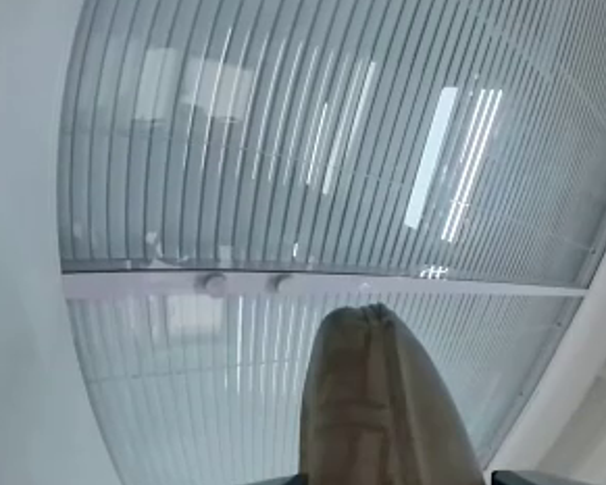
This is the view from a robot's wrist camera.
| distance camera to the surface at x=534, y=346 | 92.4 centimetres |
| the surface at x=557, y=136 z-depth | 61.3 centimetres |
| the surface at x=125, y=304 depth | 42.4 centimetres |
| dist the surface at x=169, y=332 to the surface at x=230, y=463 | 33.7 centimetres |
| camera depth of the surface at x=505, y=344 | 82.1 centimetres |
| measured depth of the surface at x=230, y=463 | 57.0 centimetres |
